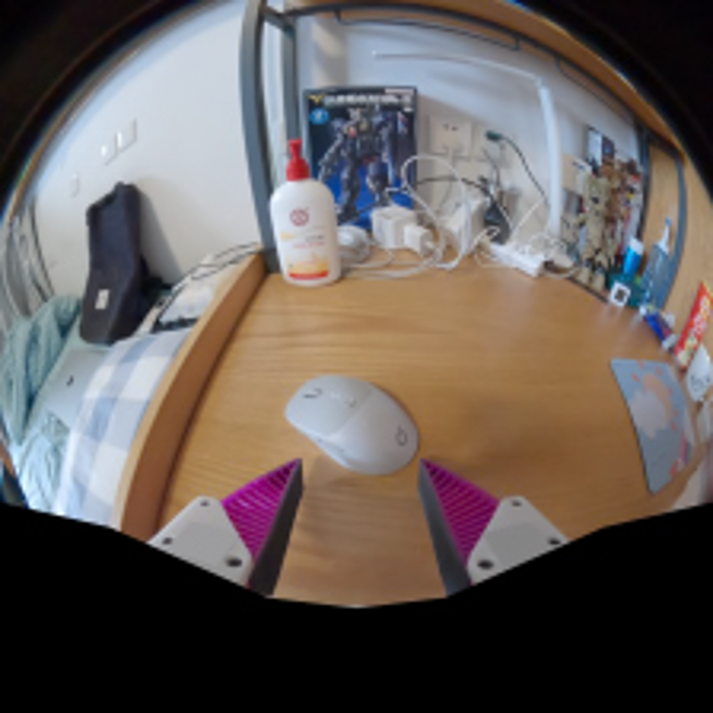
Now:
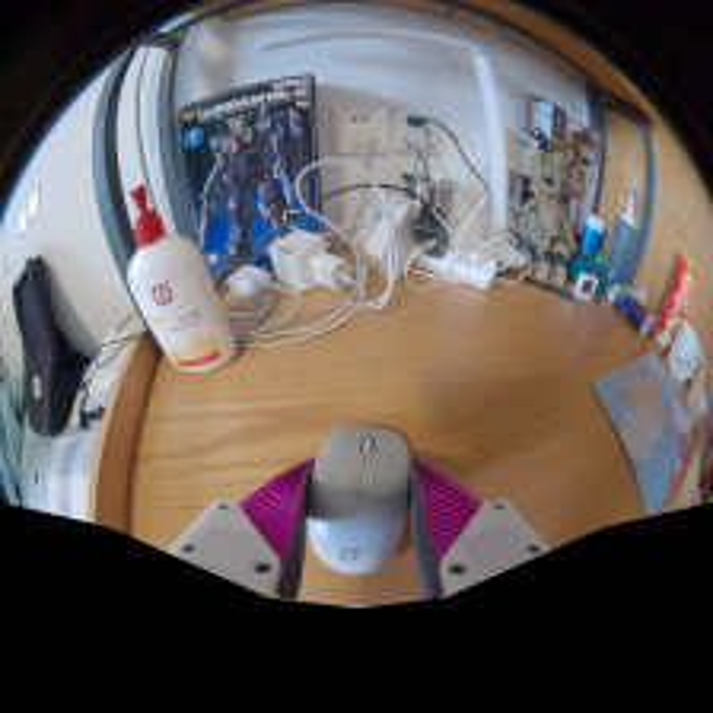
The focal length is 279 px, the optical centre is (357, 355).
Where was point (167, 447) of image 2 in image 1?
[268, 329]
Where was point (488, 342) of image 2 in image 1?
[529, 308]
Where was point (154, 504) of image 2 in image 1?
[243, 367]
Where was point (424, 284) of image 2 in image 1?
[487, 263]
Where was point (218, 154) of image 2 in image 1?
[338, 133]
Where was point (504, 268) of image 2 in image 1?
[552, 266]
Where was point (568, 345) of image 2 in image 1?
[593, 329]
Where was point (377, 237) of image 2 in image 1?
[456, 218]
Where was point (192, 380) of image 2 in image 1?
[298, 291]
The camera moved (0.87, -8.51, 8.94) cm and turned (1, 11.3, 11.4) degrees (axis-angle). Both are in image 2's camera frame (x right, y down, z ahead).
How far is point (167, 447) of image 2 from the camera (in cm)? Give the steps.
In image 1: (268, 329)
Lens distortion: too large to triangulate
Depth ≈ 20.9 cm
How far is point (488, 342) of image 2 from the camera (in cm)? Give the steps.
In image 1: (529, 308)
Lens distortion: too large to triangulate
Depth ≈ 29.1 cm
